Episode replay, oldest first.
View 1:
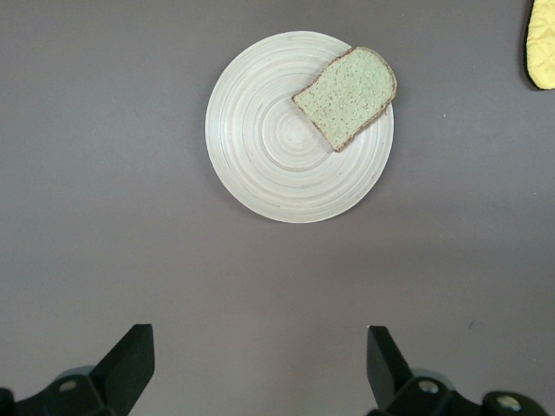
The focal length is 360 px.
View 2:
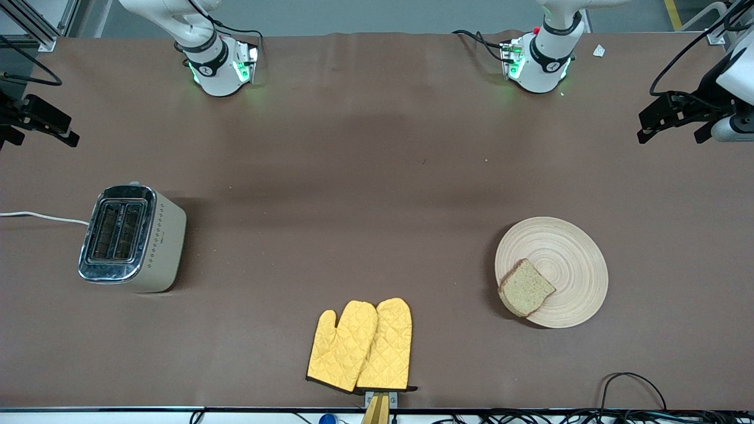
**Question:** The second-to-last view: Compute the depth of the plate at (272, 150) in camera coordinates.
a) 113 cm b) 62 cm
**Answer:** b)

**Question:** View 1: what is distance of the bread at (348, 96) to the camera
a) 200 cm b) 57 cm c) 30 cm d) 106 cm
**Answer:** b)

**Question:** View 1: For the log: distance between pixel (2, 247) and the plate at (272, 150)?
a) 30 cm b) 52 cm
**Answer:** b)

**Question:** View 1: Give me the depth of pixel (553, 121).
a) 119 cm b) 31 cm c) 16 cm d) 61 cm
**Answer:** d)

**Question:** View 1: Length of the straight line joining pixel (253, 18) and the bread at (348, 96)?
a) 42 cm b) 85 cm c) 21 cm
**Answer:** c)

